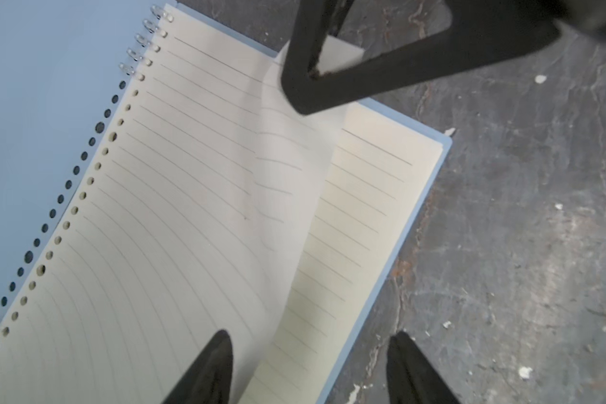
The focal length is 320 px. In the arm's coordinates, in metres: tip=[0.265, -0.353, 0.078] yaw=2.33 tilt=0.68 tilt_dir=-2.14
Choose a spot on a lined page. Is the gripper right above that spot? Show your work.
Lined page: pixel (168, 260)
Where the gripper would land: (338, 293)
Error right in the picture ~ -0.097 m
Error up in the picture ~ 0.014 m
Picture right, in the arm's axes = (cos(yaw), sin(yaw)) = (cos(2.33), sin(2.33)) = (-0.688, 0.725)
Picture up, in the arm's axes = (-sin(yaw), cos(yaw)) = (-0.725, -0.688)
Move = error right * picture right + error up * picture up = -0.097 * (-0.688, 0.725) + 0.014 * (-0.725, -0.688) = (0.057, -0.080) m
Goal = tip + move = (0.265, -0.353) + (0.057, -0.080) = (0.322, -0.433) m
Length of the move = sqrt(0.057**2 + (-0.080)**2) = 0.098 m
Lined up (within 0.02 m)? 0.098 >= 0.02, so no
